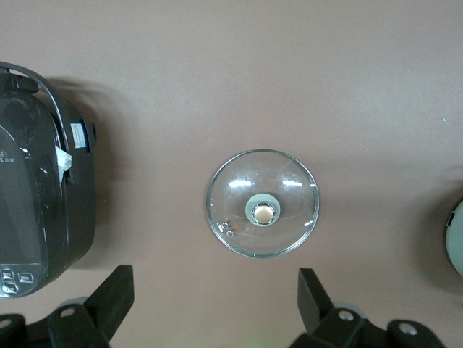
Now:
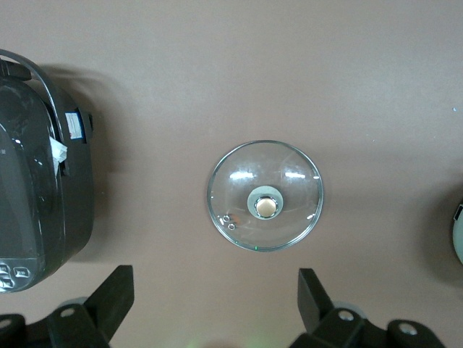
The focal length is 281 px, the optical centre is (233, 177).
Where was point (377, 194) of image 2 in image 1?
[371, 201]
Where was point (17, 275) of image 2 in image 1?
[20, 280]
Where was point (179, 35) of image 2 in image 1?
[179, 50]
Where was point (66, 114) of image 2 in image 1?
[71, 125]
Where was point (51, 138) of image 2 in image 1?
[56, 147]
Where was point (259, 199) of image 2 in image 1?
[257, 206]
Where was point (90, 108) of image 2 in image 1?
[93, 119]
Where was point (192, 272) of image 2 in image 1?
[191, 278]
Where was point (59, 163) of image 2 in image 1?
[64, 171]
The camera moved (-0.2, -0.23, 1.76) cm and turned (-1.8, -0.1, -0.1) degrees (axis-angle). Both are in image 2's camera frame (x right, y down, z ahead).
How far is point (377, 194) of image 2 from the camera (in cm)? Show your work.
Match in image 1: (371, 201)
Lens distortion: small
With the camera's turn undone = (371, 201) rotated by (1.8, 0.1, 0.1) degrees = (371, 192)
Shift in x = 371 − 377 = -6 px, too small to triangulate
Depth by eye ≈ 58.1 cm
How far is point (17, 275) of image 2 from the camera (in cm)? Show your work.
Match in image 1: (20, 280)
Lens distortion: small
With the camera's turn undone = (20, 280) rotated by (1.8, 0.1, 0.1) degrees = (23, 270)
Shift in x = 23 − 17 = 6 px, too small to triangulate
Depth by eye ≈ 43.7 cm
